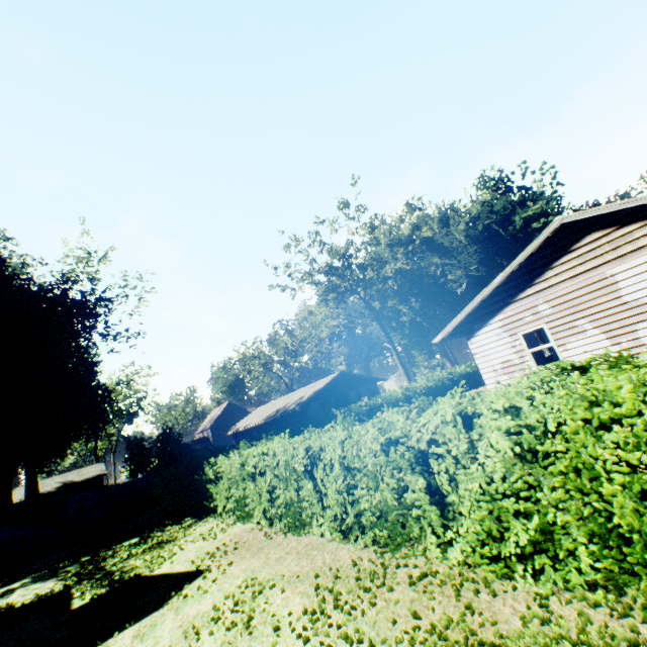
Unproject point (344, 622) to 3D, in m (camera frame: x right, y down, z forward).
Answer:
(0.29, 4.13, 4.47)

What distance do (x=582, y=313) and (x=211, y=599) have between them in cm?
1361

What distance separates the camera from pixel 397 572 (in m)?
5.30

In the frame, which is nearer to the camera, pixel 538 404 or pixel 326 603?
pixel 538 404

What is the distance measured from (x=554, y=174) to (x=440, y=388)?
5431cm

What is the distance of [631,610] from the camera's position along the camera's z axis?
10.8ft

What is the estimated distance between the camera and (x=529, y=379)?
5.20 metres

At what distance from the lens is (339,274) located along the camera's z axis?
3662 cm

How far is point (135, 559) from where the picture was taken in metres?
11.1

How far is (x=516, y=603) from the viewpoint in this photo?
3881 mm

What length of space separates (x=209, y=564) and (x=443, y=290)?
71.8 meters

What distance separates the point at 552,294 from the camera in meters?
11.9

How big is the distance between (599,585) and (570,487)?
106 centimetres

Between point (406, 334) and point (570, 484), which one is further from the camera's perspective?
point (406, 334)

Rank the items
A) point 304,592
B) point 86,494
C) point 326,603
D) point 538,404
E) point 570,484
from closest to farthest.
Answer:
point 570,484, point 538,404, point 326,603, point 304,592, point 86,494

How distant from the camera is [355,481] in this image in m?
6.81

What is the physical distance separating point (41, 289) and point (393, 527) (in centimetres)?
4219

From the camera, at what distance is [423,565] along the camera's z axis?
17.3 feet

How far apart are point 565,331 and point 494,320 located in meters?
2.47

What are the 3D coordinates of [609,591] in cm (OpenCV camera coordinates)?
(318, 299, 361)

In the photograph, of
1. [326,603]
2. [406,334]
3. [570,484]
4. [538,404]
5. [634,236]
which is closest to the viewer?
[570,484]

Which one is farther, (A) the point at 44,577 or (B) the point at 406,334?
(B) the point at 406,334

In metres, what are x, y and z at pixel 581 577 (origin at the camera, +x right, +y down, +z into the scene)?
(2.91, 2.86, 3.64)
